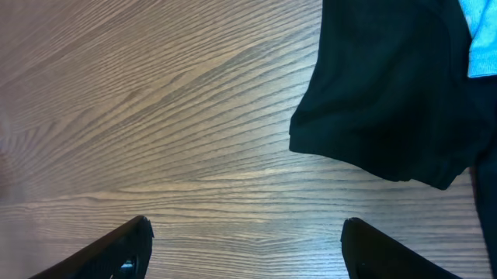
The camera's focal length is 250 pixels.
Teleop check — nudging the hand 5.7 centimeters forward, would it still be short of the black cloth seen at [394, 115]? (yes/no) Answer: yes
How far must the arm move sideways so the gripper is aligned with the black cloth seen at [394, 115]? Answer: 11.4 centimeters to the right
